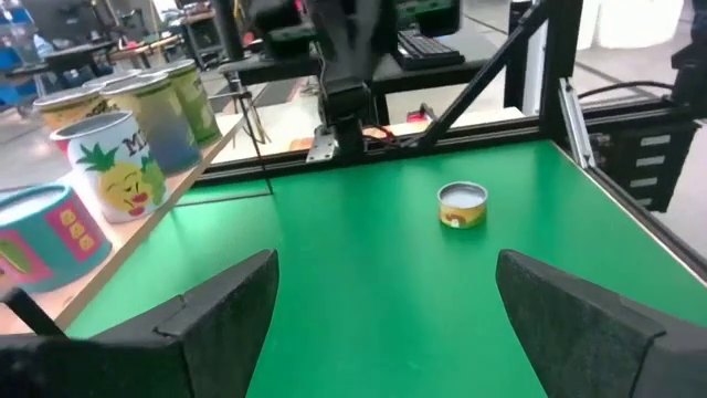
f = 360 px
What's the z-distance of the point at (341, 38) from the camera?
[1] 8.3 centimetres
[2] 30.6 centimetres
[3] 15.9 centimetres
2
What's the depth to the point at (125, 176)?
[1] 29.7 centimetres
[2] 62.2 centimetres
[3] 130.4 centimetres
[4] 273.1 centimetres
1
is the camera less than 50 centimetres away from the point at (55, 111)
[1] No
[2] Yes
2
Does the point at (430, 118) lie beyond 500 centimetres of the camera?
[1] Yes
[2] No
2
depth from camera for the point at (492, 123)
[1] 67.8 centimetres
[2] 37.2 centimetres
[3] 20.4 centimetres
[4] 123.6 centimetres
1
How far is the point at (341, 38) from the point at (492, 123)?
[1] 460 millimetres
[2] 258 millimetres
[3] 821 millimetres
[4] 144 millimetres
1
